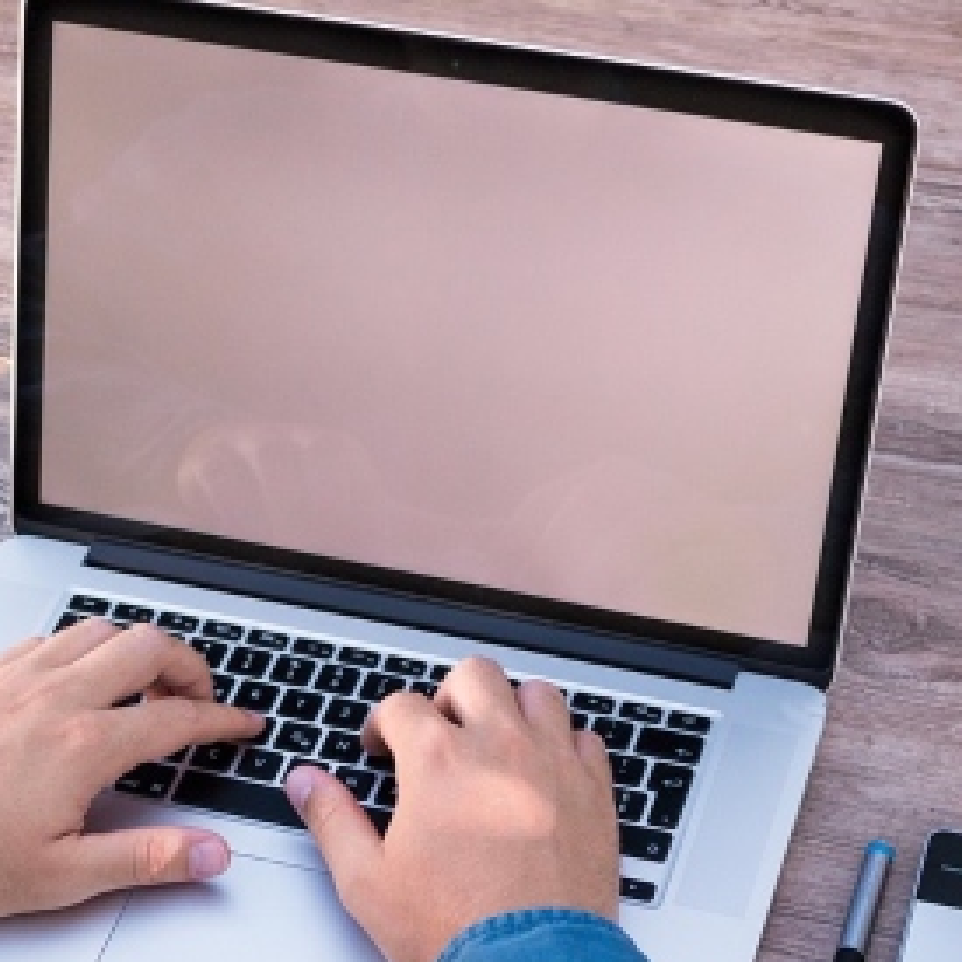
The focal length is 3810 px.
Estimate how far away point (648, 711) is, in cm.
155.3
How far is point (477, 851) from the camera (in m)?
1.456
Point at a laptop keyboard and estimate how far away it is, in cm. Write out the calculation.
Pixel: (341, 704)
Edge pixels: (54, 627), (690, 788)
Apparent span = √((690 - 54)² + (788 - 627)²) = 656 px
Actual span ≈ 26.6 cm
Depth = focal length × actual span / apparent span = 3810 × 26.6 / 656 = 154.5 cm
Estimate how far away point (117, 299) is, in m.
1.597
